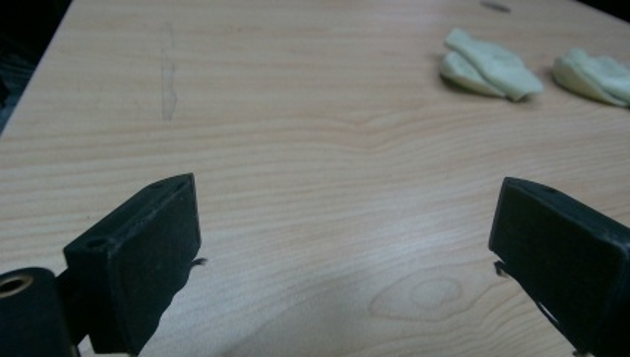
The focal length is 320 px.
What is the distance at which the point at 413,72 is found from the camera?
0.290m

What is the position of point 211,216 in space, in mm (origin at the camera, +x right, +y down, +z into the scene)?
(-47, 18, 148)

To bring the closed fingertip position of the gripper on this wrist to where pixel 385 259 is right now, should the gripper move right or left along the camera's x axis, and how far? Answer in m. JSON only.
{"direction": "right", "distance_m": 0.022}

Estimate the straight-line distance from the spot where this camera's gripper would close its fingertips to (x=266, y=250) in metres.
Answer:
0.048

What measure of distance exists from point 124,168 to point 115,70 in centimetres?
10.3

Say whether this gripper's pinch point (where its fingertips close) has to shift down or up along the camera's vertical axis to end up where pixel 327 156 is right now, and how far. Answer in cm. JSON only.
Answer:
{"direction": "up", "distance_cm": 1.9}

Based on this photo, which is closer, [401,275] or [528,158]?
[401,275]

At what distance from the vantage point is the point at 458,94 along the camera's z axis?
27.1cm

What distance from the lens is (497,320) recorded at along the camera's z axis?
0.131 metres

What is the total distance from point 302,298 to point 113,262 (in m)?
0.083

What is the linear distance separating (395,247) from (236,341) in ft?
0.261

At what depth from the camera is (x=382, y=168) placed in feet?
0.621

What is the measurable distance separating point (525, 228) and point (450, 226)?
0.088 metres

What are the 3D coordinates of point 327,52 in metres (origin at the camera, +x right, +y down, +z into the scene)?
(0.013, -0.115, 0.294)

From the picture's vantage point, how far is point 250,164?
176mm

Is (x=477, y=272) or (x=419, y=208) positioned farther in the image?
(x=419, y=208)

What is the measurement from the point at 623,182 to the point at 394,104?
16.1 centimetres

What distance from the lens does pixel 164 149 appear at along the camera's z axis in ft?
0.574

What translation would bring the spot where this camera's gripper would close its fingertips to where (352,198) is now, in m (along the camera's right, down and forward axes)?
(0.010, 0.004, 0.056)

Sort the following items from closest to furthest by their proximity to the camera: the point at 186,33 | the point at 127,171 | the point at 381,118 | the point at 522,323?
the point at 522,323
the point at 127,171
the point at 381,118
the point at 186,33

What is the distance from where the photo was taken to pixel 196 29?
290 millimetres

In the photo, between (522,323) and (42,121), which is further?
(42,121)

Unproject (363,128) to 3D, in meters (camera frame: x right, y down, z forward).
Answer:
(0.033, -0.033, 0.215)

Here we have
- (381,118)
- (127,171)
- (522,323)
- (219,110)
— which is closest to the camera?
(522,323)

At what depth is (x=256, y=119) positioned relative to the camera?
20.6 centimetres

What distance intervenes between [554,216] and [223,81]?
21.6cm

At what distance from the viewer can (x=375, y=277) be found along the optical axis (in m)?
0.137
